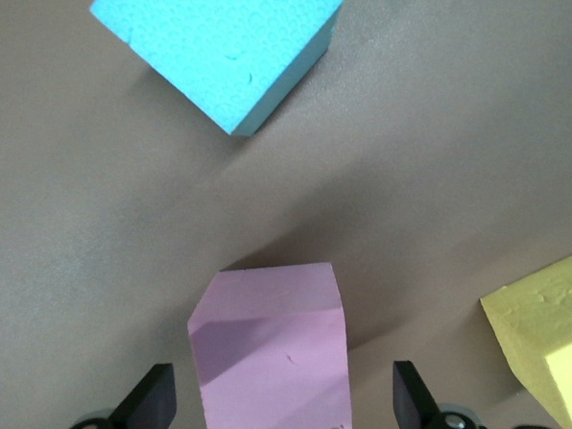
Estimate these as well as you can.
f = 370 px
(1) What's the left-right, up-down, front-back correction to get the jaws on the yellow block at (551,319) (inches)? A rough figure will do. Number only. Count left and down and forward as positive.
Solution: -5, -1, 0
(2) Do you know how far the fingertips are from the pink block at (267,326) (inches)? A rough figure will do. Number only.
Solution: 1
